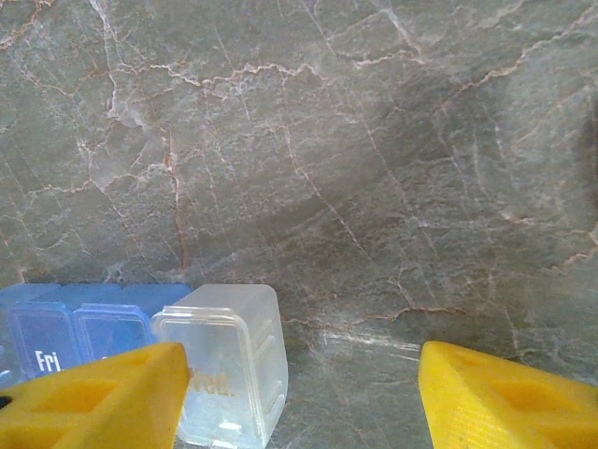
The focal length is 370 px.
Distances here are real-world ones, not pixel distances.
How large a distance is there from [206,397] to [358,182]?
7.0 centimetres

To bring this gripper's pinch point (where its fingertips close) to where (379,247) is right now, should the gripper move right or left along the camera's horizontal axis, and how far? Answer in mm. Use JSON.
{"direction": "right", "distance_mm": 19}

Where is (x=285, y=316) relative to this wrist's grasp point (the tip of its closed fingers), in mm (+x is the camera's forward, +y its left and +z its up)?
(15, 6, 7)

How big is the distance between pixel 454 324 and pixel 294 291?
0.142 feet

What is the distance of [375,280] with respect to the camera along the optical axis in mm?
97

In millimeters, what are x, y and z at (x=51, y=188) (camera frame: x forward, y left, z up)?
(126, 88, 11)

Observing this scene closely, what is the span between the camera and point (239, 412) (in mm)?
96

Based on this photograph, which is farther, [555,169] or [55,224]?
[55,224]

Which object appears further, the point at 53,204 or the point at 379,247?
the point at 53,204

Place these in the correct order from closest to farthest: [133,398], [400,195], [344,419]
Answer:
[133,398], [400,195], [344,419]

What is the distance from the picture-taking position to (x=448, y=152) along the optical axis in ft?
0.274

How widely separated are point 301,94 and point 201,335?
0.066 m

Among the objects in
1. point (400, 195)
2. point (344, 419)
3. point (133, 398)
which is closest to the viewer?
point (133, 398)

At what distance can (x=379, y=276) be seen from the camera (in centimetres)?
9.6

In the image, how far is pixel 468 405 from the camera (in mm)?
68

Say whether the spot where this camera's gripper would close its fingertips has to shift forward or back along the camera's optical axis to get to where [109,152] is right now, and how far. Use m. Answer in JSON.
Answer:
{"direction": "forward", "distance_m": 0.021}

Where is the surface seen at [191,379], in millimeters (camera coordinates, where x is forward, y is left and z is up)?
(98, 30, -43)

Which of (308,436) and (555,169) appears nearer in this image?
(555,169)

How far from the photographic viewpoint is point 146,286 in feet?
0.389

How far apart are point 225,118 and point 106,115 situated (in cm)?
4.1

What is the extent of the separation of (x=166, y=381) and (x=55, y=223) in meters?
0.084

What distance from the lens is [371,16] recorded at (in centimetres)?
8.2

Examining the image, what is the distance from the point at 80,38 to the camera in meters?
0.108

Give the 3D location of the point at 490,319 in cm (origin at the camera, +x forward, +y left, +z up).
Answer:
(8.9, -4.6, -2.4)

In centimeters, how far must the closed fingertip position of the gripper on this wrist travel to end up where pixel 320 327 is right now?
1.4

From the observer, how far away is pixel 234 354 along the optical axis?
92 millimetres

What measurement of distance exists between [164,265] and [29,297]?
45mm
